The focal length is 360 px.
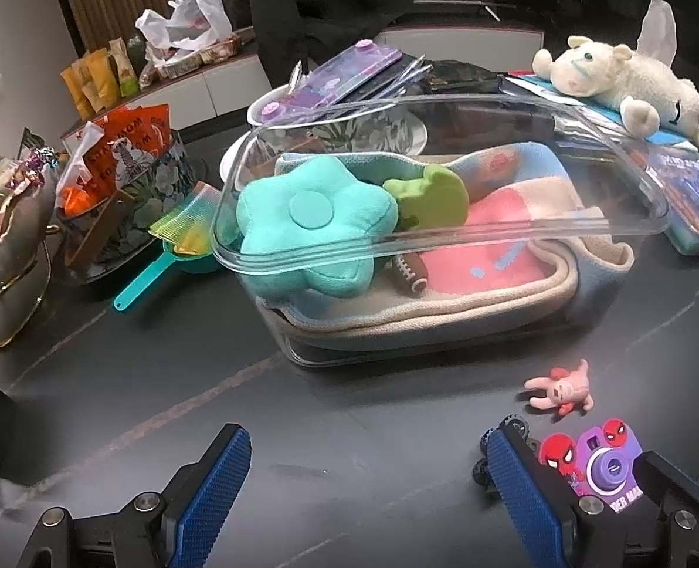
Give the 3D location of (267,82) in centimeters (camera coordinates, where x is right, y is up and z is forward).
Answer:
(-29.5, 72.9, 113.4)

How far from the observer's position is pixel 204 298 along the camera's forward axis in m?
0.260

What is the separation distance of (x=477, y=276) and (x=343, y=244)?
0.420 feet

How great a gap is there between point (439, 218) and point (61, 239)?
413 mm

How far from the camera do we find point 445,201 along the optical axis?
22.6 cm

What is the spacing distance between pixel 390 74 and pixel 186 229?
227 millimetres

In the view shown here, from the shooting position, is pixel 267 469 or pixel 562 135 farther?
pixel 562 135

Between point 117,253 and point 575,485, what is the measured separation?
0.380 meters

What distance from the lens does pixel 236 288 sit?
0.262m

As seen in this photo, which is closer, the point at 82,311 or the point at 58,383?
the point at 58,383

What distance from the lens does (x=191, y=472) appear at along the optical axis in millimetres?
82

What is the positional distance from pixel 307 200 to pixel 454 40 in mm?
1317

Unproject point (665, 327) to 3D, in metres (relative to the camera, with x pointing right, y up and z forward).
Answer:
(0.226, -0.022, 0.186)

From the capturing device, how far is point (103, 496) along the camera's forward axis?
16.5 centimetres

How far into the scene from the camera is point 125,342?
24.6 cm

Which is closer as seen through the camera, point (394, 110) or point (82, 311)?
point (394, 110)

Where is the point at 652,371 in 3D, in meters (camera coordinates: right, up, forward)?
(0.196, -0.049, 0.169)

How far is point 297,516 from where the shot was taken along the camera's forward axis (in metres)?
0.154

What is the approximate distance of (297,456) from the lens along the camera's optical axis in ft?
0.575

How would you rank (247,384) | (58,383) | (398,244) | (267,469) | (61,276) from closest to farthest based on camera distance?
(398,244), (267,469), (247,384), (58,383), (61,276)

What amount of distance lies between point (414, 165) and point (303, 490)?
213 mm

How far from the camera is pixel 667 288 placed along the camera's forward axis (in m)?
0.206

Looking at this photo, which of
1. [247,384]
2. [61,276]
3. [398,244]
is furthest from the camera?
[61,276]
